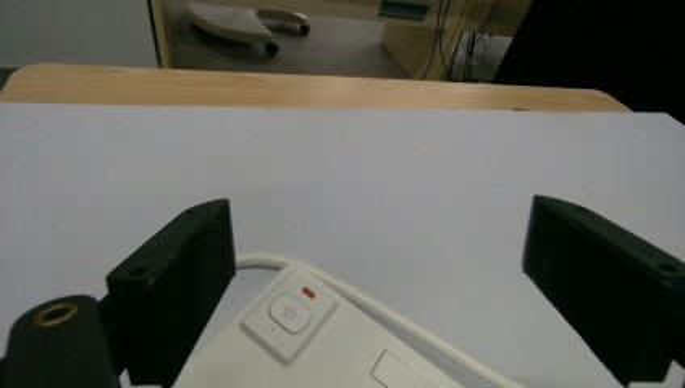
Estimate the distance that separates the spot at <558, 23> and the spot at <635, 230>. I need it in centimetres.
Around 117.5 cm.
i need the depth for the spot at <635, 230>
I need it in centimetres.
Around 30.6 cm.
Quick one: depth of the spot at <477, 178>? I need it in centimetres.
Around 30.7 cm.
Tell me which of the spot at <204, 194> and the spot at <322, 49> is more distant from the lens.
The spot at <322, 49>.
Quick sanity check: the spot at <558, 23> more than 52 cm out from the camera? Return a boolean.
True
